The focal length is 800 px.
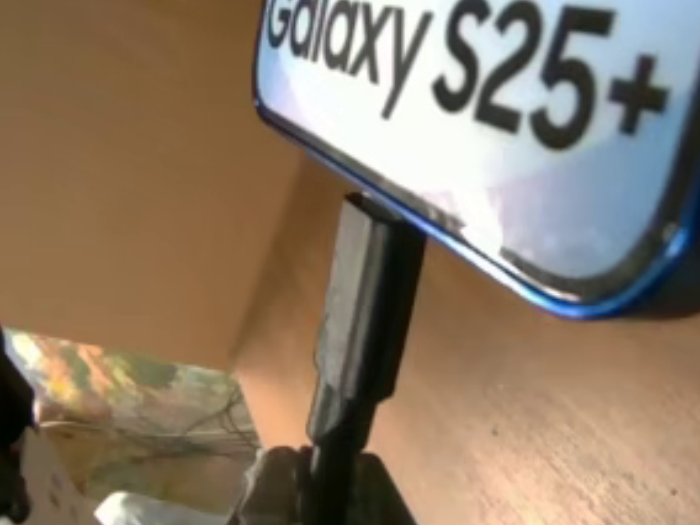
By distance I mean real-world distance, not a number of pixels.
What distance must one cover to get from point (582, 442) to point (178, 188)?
575mm

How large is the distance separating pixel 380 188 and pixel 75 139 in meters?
0.818

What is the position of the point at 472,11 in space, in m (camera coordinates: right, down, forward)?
(0.009, -0.019, 0.059)

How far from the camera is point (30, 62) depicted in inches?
30.71

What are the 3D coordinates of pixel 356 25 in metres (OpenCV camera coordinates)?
(0.001, -0.023, 0.076)

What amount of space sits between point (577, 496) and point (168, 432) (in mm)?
2202

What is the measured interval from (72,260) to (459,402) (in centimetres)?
52.0

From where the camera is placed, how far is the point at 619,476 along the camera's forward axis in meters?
0.403

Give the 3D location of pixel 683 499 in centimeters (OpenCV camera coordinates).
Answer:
(14.9, 10.5, 36.7)

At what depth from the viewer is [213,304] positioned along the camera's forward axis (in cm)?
95.1

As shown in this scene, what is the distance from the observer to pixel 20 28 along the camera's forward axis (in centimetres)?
76.4

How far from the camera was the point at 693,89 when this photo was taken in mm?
42

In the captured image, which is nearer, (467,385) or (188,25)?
(467,385)

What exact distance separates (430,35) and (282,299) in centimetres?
81.0

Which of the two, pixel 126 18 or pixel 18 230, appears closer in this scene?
pixel 126 18

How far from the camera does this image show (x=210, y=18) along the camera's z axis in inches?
32.07

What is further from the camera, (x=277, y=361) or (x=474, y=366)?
(x=277, y=361)

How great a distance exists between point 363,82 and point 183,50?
79.3cm

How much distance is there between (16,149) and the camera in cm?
81.3

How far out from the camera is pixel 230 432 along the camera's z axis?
2.540 metres

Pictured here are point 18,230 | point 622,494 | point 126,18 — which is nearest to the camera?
point 622,494

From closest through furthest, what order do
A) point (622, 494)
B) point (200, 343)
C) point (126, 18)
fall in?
point (622, 494)
point (126, 18)
point (200, 343)

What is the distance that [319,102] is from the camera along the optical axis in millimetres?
83
